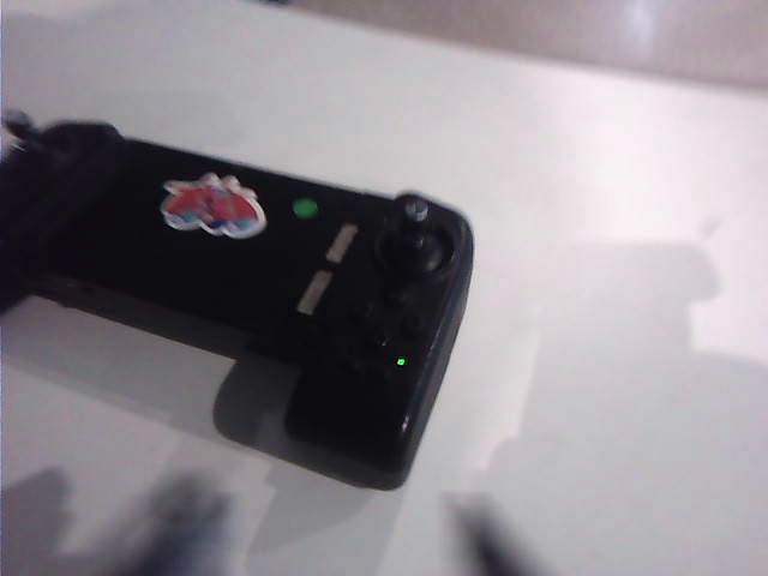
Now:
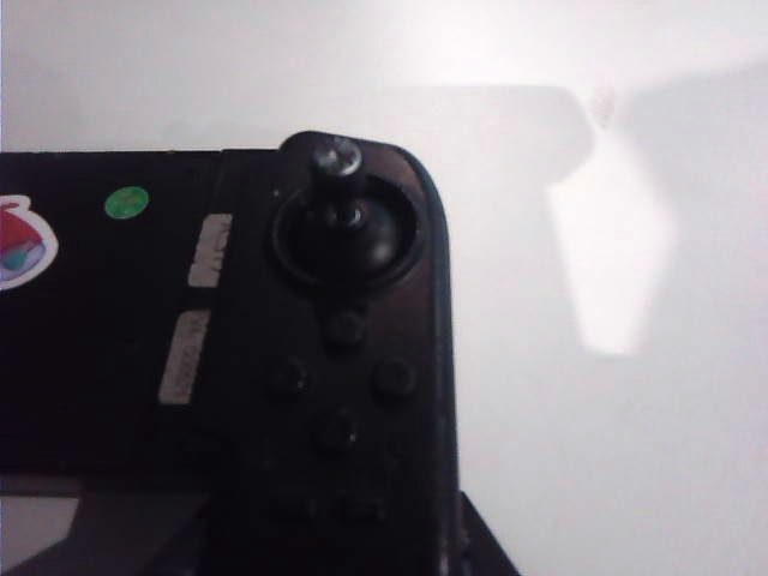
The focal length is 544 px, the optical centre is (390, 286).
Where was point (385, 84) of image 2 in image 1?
[571, 174]
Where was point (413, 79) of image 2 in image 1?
[590, 176]
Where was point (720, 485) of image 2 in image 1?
[728, 462]
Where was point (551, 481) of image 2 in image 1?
[615, 425]
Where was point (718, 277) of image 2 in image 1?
out of view
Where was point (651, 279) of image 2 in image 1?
[720, 335]
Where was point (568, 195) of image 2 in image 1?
[678, 271]
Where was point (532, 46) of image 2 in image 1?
[681, 174]
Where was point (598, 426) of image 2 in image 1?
[655, 406]
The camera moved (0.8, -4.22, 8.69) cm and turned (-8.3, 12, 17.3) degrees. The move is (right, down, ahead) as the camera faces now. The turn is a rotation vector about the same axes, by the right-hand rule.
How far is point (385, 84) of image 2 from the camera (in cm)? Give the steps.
Same point in image 1: (571, 174)
Lens distortion: small
With the camera's turn undone = (571, 174) rotated by (8.3, -12, -17.3) degrees = (405, 63)
Disparity in y = 63 - 84 = -21 px
Pixels from centre = 63 - 286 = -223 px
Depth = (focal length * move down - pixels from centre * move ahead) / disparity = (544 * (-4.22) - (-223) * 8.69) / (-21) = (-2295.68 - (-1937.87)) / (-21) = -357.81 / (-21) = 17.0 cm
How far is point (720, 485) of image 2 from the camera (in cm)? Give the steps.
Same point in image 1: (728, 462)
Lens distortion: small
With the camera's turn undone = (728, 462) rotated by (8.3, -12, -17.3) degrees = (603, 288)
Disparity in y = 288 - 485 = -197 px
Pixels from centre = 288 - 286 = 2 px
Depth = (focal length * move down - pixels from centre * move ahead) / disparity = (544 * (-4.22) - 2 * 8.69) / (-197) = (-2295.68 - 17.38) / (-197) = -2313.06 / (-197) = 11.7 cm
